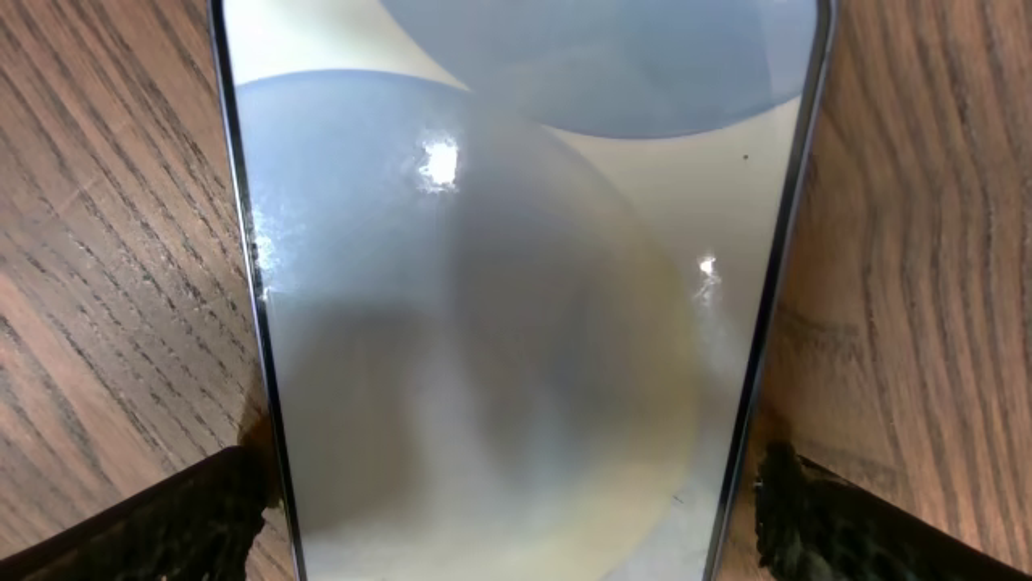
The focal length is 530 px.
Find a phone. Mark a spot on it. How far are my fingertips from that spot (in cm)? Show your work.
Where the fingertips would meet: pixel (512, 477), depth ≈ 9.5 cm
Phone: pixel (518, 162), depth ≈ 7.2 cm
Forward = object depth - fingertip depth = 7.2 - 9.5 = -2.3 cm
Right of the fingertips ≈ 0.1 cm
Down from the fingertips ≈ -5.1 cm
Straight-line distance = √(forward² + right² + down²) = √((-2.3)² + 0.1² + (-5.1)²) = 5.6 cm
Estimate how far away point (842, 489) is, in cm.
7.7
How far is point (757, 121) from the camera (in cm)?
6.9
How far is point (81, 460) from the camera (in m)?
0.098
